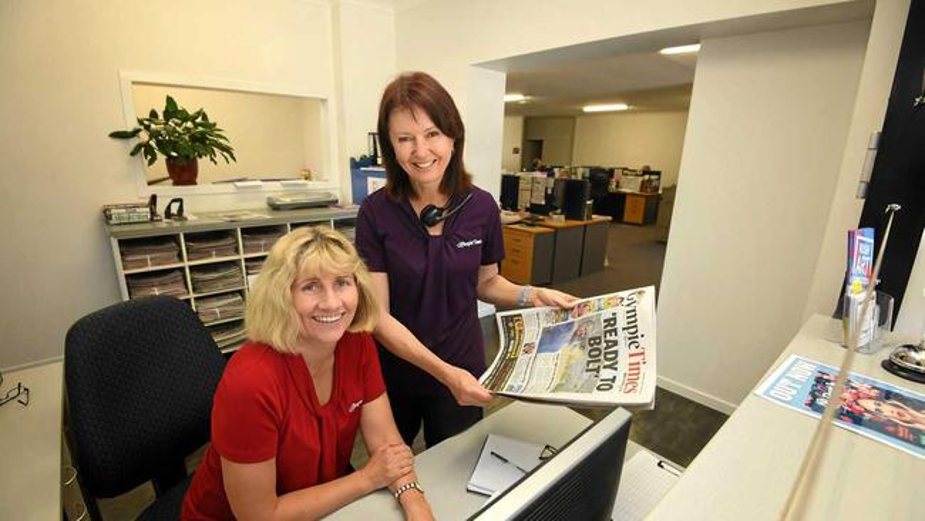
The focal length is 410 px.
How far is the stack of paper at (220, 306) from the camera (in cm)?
276.8
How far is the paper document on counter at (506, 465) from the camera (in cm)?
93.1
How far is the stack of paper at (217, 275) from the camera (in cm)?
273.8
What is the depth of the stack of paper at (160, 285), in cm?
253.5
